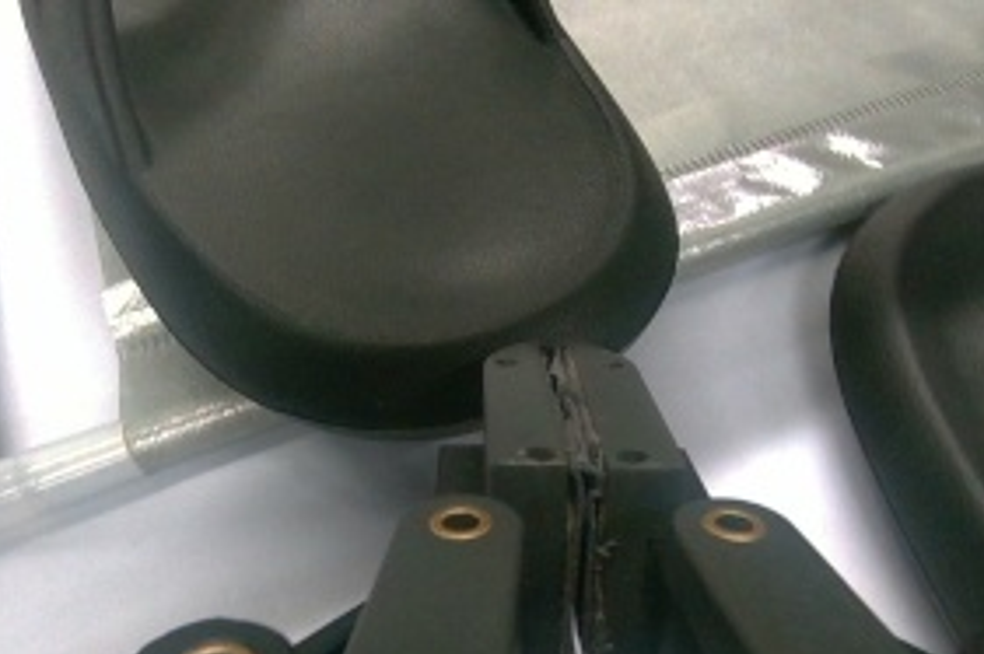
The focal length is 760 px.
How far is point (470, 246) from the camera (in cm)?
11.8
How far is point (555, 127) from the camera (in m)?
0.13
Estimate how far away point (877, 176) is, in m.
0.17
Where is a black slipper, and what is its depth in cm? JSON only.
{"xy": [358, 176], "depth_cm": 12.7}
